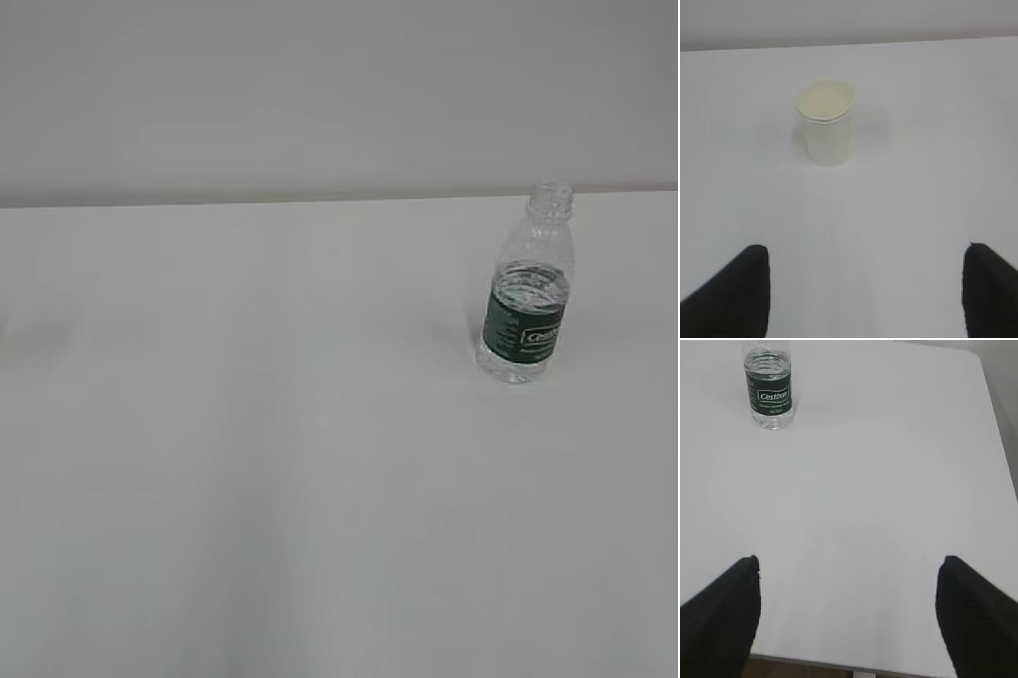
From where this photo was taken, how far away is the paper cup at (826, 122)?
about 45.1 centimetres
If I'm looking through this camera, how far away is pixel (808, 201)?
about 47.8 centimetres
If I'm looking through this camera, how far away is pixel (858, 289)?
about 40.0 centimetres
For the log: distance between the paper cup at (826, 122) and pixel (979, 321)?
about 36.2 centimetres
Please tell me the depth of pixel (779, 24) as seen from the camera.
about 71.4 centimetres
